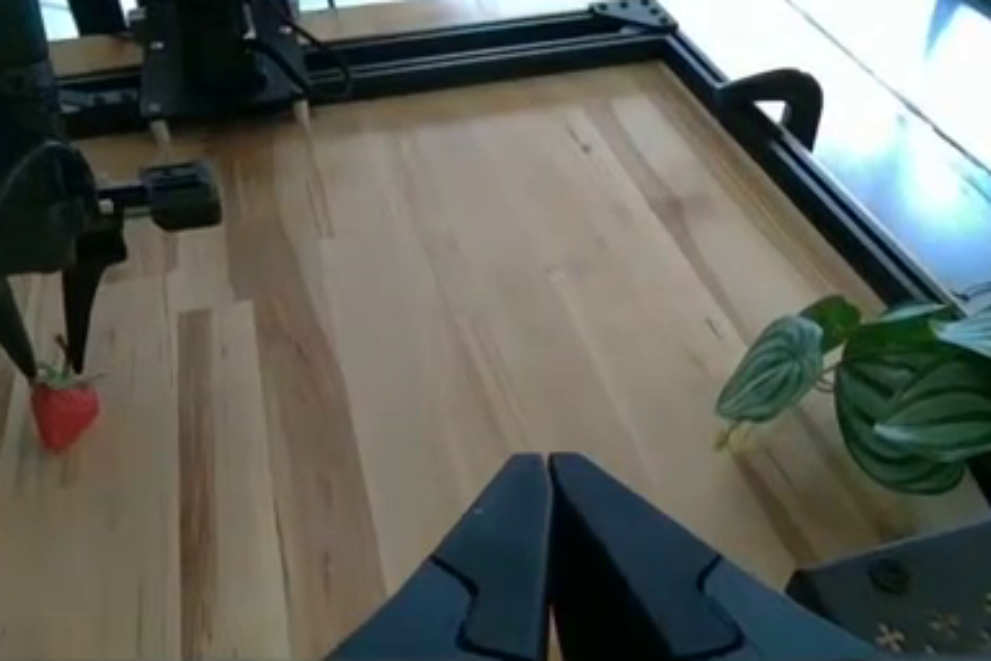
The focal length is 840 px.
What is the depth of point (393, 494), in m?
0.400
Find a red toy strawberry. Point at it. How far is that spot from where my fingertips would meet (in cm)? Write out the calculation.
Where the fingertips would meet: pixel (559, 478), depth ≈ 10.9 cm
Red toy strawberry: pixel (63, 393), depth ≈ 41.2 cm
Ahead = object depth - fingertip depth = 41.2 - 10.9 = 30.3 cm
Right of the fingertips ≈ -21.7 cm
Down from the fingertips ≈ 1.0 cm
Distance = sqrt(ahead^2 + right^2 + down^2) = sqrt(30.3^2 + (-21.7)^2 + 1.0^2) = 37.3 cm
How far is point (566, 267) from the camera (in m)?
0.523
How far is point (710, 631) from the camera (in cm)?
6.1
